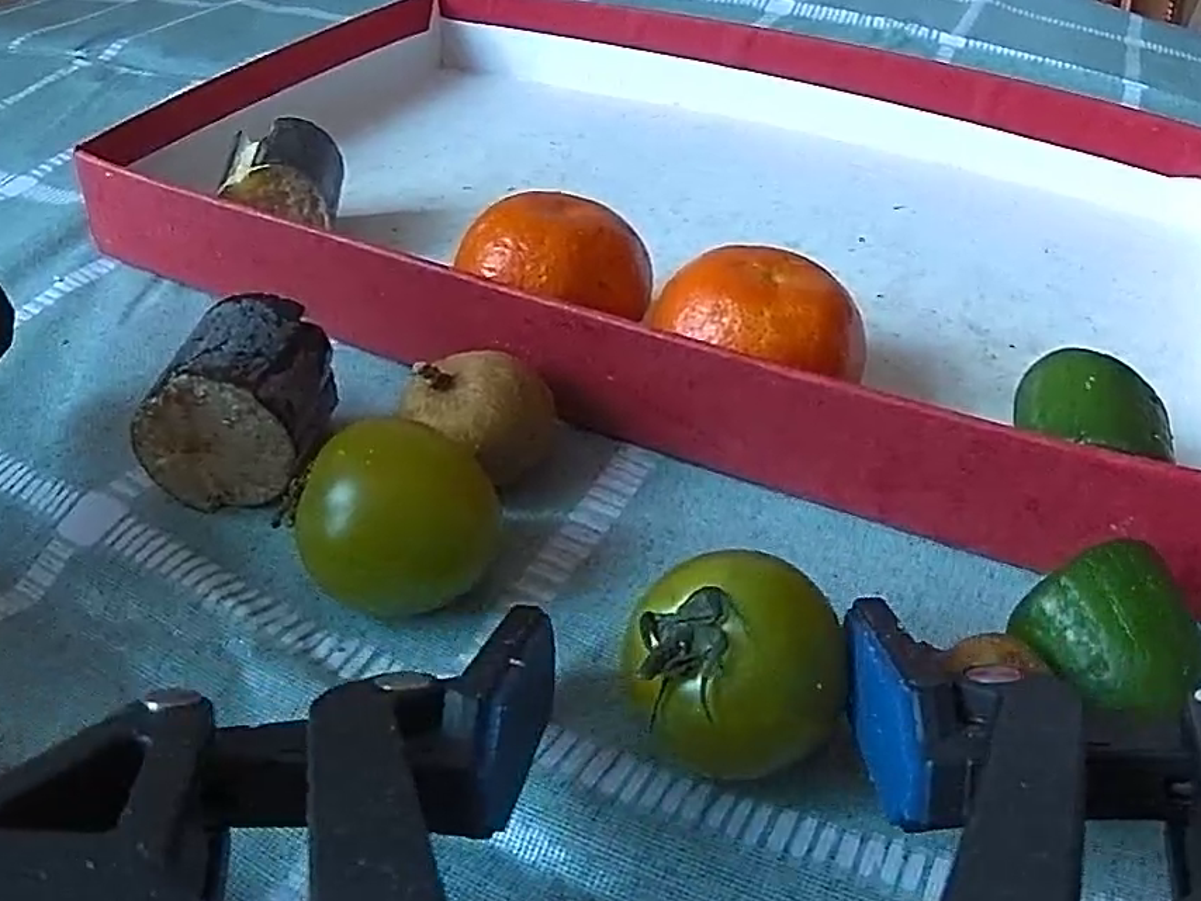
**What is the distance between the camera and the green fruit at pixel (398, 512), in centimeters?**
16.7 centimeters

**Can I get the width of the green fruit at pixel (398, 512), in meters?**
0.035 meters

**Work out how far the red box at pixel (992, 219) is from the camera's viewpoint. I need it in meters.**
0.318 meters

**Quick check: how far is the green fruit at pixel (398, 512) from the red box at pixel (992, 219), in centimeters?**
21.9 centimeters

